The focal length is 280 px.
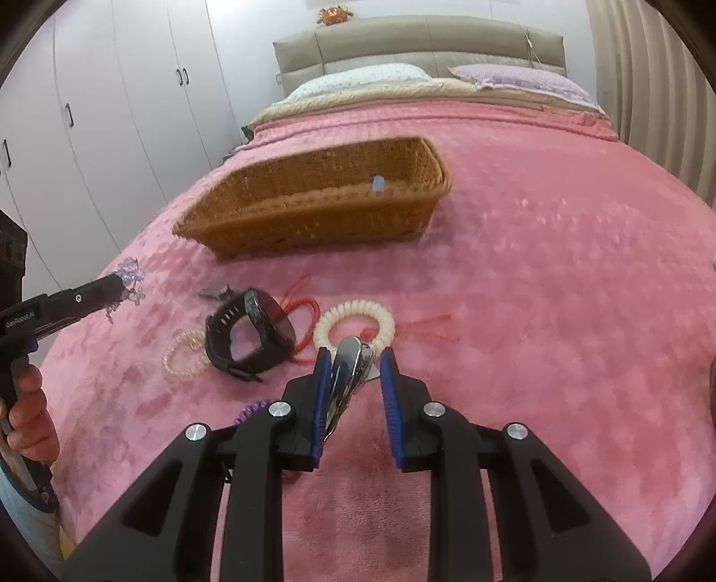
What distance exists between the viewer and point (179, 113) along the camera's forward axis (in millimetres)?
1128

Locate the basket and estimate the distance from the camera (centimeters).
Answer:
[313, 224], 23.6 centimeters

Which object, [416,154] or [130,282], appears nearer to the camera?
[130,282]

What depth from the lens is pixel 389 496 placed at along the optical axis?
105mm

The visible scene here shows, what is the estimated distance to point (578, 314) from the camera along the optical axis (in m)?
0.154

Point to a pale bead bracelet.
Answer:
[181,354]

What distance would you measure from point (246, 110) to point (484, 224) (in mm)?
2141

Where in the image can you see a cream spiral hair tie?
(354, 323)

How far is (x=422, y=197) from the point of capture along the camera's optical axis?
0.194 meters

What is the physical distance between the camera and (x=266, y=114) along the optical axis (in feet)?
3.278

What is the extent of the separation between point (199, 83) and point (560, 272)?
6.877 feet

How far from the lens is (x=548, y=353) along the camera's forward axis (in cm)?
14.1

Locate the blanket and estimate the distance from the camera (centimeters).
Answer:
[560, 291], 17.4 centimeters

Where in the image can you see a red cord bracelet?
(304,309)

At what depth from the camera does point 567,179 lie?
1.064 feet

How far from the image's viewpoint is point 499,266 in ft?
0.677

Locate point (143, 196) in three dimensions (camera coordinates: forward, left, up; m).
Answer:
(1.015, 1.070, 0.473)

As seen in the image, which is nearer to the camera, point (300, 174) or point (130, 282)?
point (130, 282)

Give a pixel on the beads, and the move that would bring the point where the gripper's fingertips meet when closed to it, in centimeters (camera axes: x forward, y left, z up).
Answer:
[131,274], offset (3.0, 17.5, 4.9)

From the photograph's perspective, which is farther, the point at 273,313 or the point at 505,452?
the point at 273,313

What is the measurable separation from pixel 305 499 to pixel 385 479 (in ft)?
0.137

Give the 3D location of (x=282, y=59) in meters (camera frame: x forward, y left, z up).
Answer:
(1.231, 0.473, 1.456)

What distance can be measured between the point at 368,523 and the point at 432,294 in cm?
15.5
